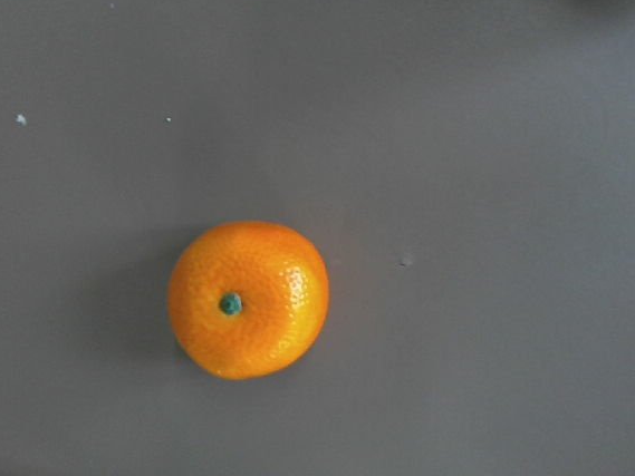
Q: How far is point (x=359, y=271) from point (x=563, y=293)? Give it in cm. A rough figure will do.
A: Somewhere around 10 cm.
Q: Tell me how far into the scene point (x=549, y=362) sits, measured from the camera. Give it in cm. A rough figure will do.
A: Its depth is about 26 cm.
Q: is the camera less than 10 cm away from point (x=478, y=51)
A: nope
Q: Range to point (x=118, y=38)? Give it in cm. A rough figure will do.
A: The camera is 27 cm from point (x=118, y=38).
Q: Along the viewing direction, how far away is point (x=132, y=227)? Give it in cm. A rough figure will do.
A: Estimated at 28 cm.
